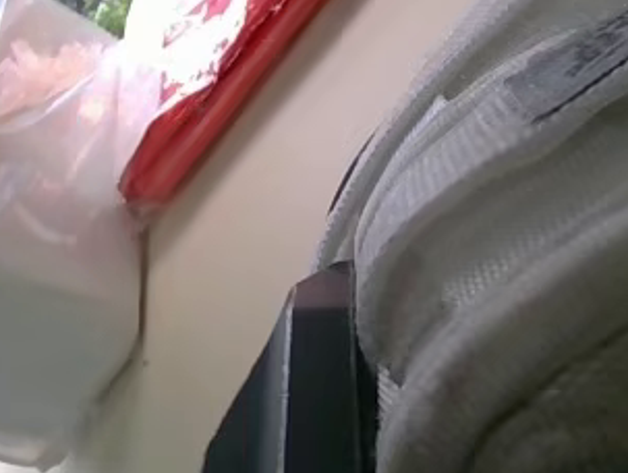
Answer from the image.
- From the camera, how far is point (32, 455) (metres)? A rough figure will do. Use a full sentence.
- Point (32, 455) appears at a camera distance of 0.38 metres.
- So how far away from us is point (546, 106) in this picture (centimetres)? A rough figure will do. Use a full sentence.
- Point (546, 106) appears at a camera distance of 6 centimetres.
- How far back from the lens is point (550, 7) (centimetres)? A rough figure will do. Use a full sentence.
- Point (550, 7) appears at a camera distance of 8 centimetres.
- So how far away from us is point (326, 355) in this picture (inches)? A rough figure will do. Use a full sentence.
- From the viewpoint of this photo, point (326, 355) is 3 inches away.
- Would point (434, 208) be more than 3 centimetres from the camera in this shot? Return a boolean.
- true
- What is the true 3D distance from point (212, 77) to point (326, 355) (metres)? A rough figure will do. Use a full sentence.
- Taking depth into account, point (212, 77) and point (326, 355) are 0.30 metres apart.
